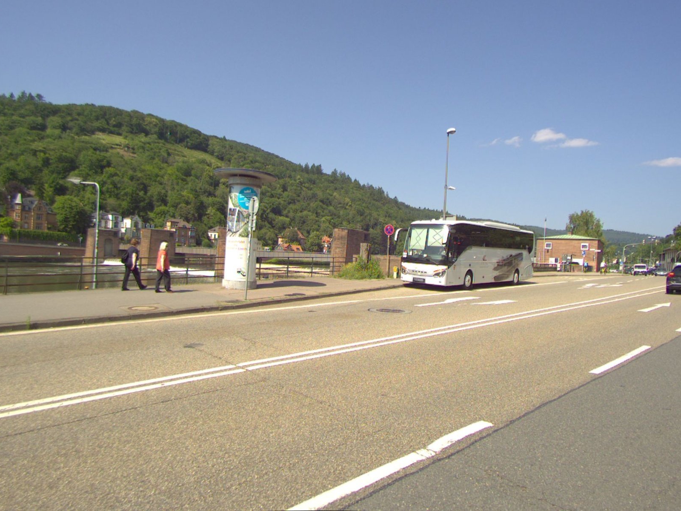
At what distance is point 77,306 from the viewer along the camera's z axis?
10.2 metres

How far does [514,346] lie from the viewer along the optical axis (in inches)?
299

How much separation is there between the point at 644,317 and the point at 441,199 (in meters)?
19.5

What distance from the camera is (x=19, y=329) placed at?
8103 millimetres

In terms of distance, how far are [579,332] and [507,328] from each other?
4.56ft

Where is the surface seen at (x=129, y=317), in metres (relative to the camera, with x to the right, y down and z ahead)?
(-5.04, 1.43, 9.75)

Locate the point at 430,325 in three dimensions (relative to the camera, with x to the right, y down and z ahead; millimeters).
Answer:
(2048, 1537, 9724)

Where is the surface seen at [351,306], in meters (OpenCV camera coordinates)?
(0.32, 1.49, 12.81)

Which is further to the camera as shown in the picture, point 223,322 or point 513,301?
point 513,301

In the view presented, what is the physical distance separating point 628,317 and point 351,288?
9.32m

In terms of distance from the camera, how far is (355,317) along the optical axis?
35.2ft

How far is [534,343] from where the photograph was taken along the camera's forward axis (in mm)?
7929

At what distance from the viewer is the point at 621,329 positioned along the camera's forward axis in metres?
9.77

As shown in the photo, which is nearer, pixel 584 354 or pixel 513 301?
pixel 584 354

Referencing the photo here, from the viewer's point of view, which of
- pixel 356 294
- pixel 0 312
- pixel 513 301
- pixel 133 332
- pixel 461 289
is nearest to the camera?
pixel 133 332

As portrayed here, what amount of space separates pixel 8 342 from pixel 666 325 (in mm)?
14101

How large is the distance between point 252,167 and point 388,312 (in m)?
7.26

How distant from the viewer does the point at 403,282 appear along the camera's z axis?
22.1 metres

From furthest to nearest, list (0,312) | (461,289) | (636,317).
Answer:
(461,289)
(636,317)
(0,312)

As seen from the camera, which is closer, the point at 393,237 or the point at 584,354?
the point at 584,354

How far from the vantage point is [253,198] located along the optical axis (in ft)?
43.0

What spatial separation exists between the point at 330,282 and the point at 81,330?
1235cm

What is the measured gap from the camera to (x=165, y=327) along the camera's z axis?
8.75 metres
